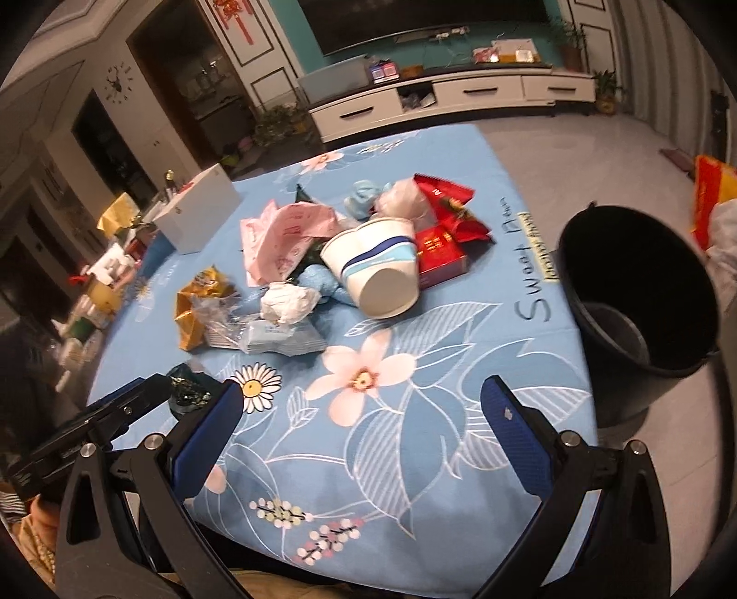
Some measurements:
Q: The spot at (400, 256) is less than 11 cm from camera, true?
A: no
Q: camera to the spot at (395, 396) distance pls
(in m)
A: The camera sees the spot at (395, 396) at a depth of 0.210 m.
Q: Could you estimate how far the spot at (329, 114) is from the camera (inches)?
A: Measured from the camera, the spot at (329, 114) is 63.3 in away.
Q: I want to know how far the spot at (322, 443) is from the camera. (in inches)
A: Seen from the camera, the spot at (322, 443) lies at a depth of 8.1 in.
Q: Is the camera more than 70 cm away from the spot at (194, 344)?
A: no
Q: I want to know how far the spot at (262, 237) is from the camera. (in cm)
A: The camera sees the spot at (262, 237) at a depth of 25.1 cm.
